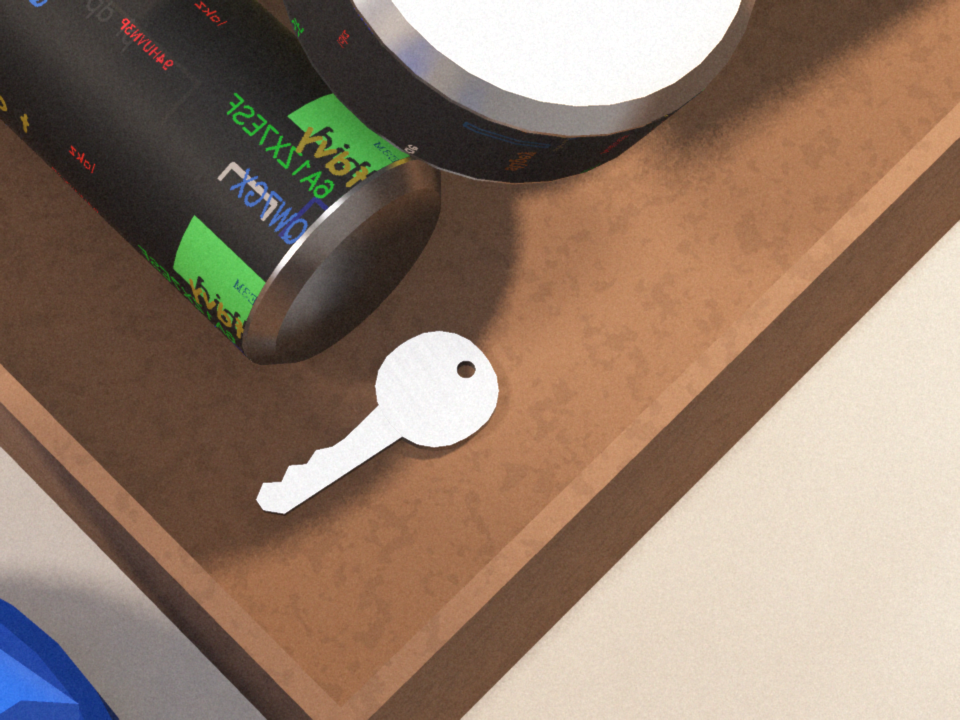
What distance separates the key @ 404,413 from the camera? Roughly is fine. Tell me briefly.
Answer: 43 cm from the camera.
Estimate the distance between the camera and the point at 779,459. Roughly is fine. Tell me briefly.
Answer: Depth: 43 cm.
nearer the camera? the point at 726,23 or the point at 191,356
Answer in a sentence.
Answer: The closer one is the point at 726,23.
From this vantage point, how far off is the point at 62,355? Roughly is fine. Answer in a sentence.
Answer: The camera is 43 cm from the point at 62,355.
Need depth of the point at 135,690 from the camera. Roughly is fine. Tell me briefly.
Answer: About 41 cm.
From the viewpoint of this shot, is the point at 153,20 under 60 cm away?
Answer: yes
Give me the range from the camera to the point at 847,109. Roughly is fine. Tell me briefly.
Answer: About 45 cm from the camera.
